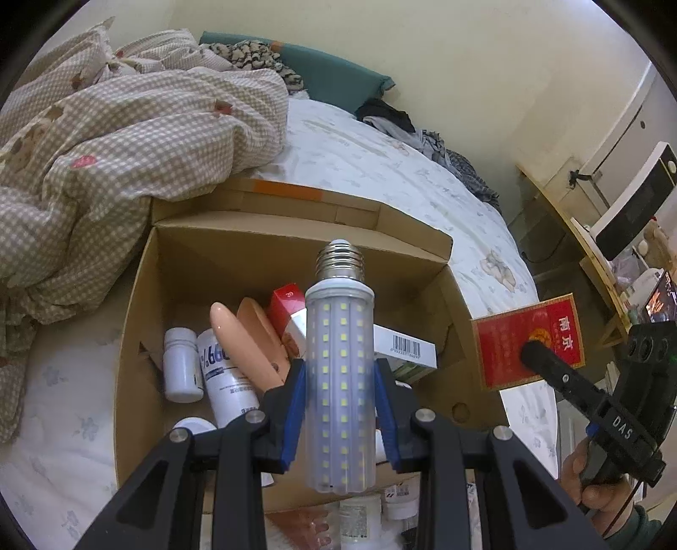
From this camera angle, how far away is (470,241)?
21.09 inches

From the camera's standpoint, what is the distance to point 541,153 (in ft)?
2.39

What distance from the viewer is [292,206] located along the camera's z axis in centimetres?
35.5

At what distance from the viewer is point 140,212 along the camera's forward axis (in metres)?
0.14

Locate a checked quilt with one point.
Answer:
(127, 148)

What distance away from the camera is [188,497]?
4.5cm

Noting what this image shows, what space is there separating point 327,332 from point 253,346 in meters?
0.10

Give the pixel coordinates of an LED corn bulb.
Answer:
(339, 381)

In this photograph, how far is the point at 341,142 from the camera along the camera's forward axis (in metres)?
0.60

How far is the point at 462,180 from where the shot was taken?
82.7cm

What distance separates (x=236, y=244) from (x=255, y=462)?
0.535 ft

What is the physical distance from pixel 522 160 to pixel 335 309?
1.18 metres

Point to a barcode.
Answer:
(406, 347)

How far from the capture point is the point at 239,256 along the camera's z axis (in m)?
0.20

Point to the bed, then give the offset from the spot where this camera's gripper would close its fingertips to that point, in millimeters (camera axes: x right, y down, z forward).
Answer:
[381, 161], offset (109, -399, 492)

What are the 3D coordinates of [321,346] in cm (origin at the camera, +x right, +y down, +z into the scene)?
(-0.8, 2.1, 10.9)

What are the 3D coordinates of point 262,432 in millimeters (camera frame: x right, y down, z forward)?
(-24, 41, 70)

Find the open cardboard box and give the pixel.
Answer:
(140, 296)

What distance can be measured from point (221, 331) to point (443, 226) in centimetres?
50.4

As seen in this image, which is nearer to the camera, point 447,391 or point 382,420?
point 382,420

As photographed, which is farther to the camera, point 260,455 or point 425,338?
point 425,338

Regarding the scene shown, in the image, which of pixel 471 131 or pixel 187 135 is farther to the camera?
pixel 471 131
